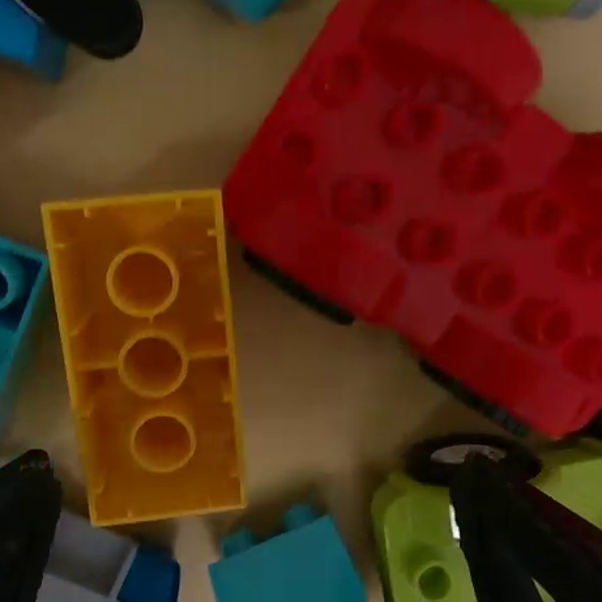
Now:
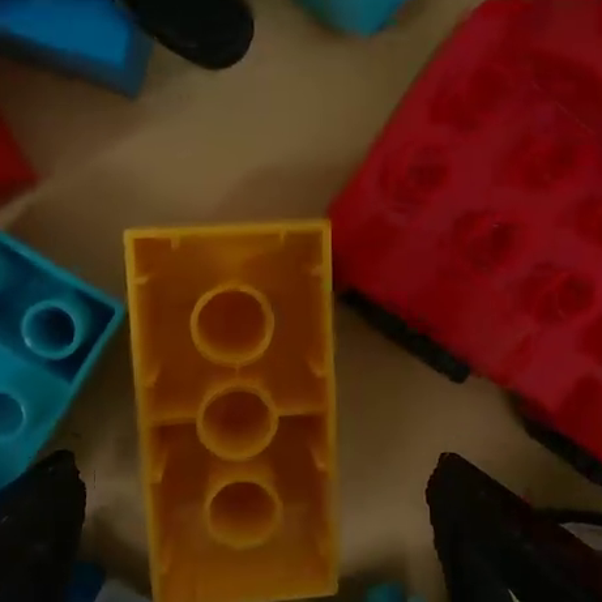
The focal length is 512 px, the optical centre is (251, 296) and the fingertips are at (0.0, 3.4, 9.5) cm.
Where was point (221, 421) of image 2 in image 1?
[141, 365]
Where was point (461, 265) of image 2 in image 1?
[339, 223]
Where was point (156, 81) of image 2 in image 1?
[71, 67]
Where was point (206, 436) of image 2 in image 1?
[127, 377]
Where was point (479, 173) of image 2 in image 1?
[353, 143]
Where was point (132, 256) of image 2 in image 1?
[50, 225]
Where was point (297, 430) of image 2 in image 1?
[212, 373]
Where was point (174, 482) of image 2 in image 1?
[104, 419]
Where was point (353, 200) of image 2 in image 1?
[245, 171]
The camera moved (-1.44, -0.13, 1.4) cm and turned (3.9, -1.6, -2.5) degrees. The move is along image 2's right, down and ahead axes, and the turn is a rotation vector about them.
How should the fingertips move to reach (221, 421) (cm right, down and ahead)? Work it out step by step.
Same point in image 1: (141, 365)
Lens distortion: small
Corrected for the turn = (141, 365) rotated by (-3.9, 1.6, 2.5) degrees = (151, 396)
Parallax in x = 151 - 221 = -70 px
Pixels from centre = 151 - 251 = -100 px
Depth = (focal length * move right - pixels from centre * move ahead) / parallax = (512 * (-1.44) - (-100) * 1.4) / (-70) = (-737.28 - (-140)) / (-70) = -597.28 / (-70) = 8.5 cm
Right of the camera = (x - centre x) * depth / focal length = (221 - 251) * 8.5 / 512 = -0.5 cm
Down from the camera = (y - centre y) * depth / focal length = (421 - 296) * 8.5 / 512 = 2.1 cm
Offset = (right, down, depth) - fingertips = (-0.5, 2.1, 8.5) - (0.0, 3.4, 9.5) = (-0.5, -1.3, -1.0) cm
If I closed now, would that point be between the fingertips? maybe
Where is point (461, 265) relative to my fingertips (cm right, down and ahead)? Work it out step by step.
Same point in image 1: (339, 223)
Lens distortion: small
Corrected for the turn = (339, 223) rotated by (-3.9, 1.6, 2.5) degrees = (355, 262)
Parallax in x = 355 - 461 = -106 px
Pixels from centre = 355 - 251 = 104 px
Depth = (focal length * move right - pixels from centre * move ahead) / parallax = (512 * (-1.44) - 104 * 1.4) / (-106) = (-737.28 - 145.6) / (-106) = -882.88 / (-106) = 8.3 cm
Right of the camera = (x - centre x) * depth / focal length = (461 - 251) * 8.3 / 512 = 3.4 cm
Down from the camera = (y - centre y) * depth / focal length = (265 - 296) * 8.3 / 512 = -0.5 cm
Offset = (right, down, depth) - fingertips = (3.4, -0.5, 8.3) - (0.0, 3.4, 9.5) = (3.4, -3.9, -1.2) cm
If I closed now, would that point be between the fingertips? no
